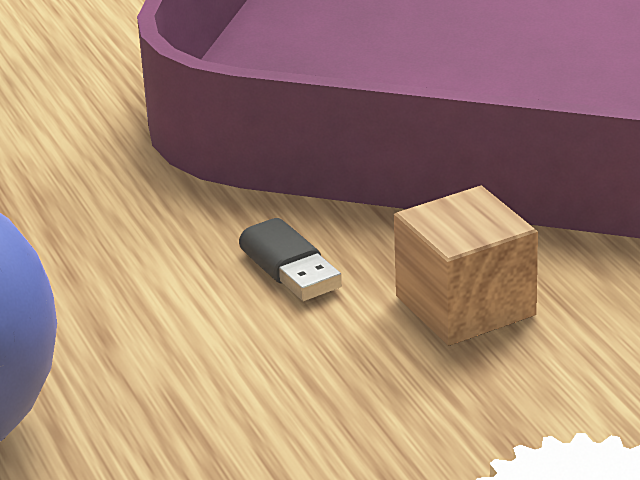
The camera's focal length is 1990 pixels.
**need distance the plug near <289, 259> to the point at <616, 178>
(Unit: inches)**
3.5

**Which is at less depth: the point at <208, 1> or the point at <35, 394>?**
point at <35, 394>

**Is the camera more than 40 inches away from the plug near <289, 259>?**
Nope

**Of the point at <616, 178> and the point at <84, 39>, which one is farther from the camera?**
point at <84, 39>

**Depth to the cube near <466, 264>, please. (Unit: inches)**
19.2

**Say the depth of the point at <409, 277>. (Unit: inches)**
20.0

